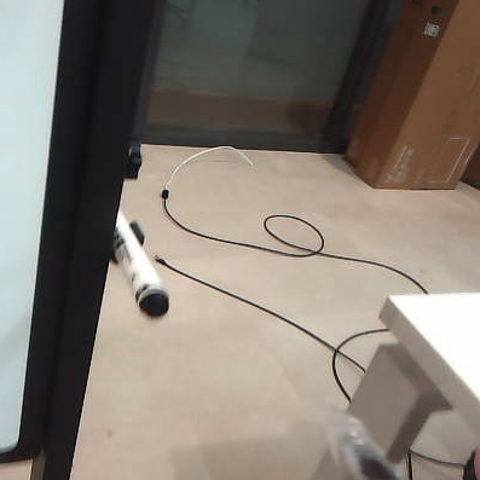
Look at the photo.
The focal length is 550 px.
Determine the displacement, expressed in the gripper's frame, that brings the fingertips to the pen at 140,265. 0.013 m left, then 0.080 m down, then 0.166 m forward
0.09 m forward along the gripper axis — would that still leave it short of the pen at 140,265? yes
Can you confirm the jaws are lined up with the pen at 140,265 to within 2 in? no
